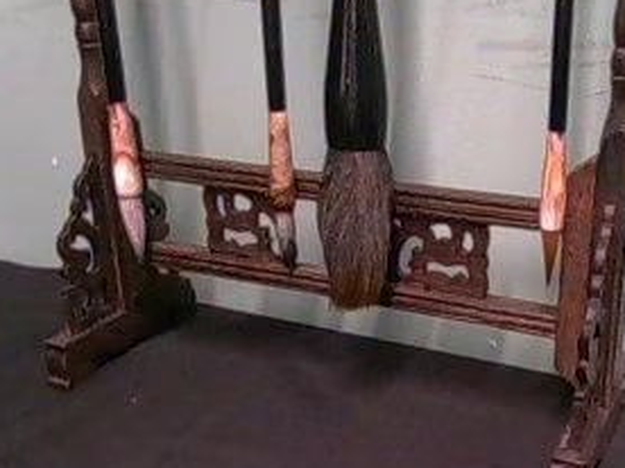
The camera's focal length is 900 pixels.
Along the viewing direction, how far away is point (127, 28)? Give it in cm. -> Maybe 50.1 cm.
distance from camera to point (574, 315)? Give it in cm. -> I'd say 34.0 cm.
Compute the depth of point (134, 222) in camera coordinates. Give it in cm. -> Maybe 43.9 cm.
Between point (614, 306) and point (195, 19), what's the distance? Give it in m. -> Around 0.264 m.
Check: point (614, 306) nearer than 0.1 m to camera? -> no
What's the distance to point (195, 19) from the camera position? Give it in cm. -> 47.6 cm.
